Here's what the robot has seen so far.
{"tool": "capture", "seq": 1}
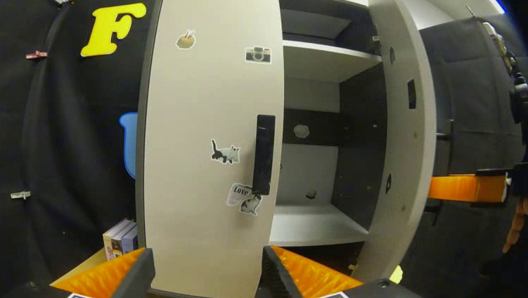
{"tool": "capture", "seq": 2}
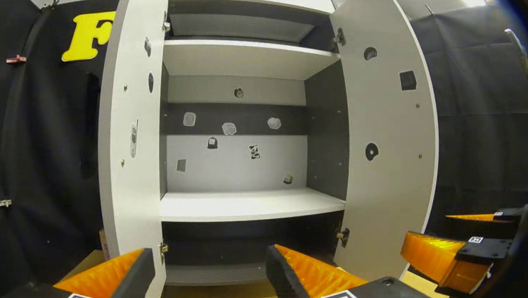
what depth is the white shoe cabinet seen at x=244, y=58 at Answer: 15.0 cm
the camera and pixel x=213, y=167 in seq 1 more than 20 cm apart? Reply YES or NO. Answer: YES
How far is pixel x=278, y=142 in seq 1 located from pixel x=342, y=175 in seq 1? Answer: 37.3 cm
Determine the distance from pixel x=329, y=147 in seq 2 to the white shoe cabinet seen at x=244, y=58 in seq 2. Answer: 10.0 cm
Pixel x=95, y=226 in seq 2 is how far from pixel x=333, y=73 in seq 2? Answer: 27.8 cm
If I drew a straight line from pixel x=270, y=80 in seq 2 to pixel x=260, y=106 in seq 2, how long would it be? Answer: 3.3 cm
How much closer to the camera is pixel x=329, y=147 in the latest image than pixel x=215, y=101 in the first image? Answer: 21.6 cm
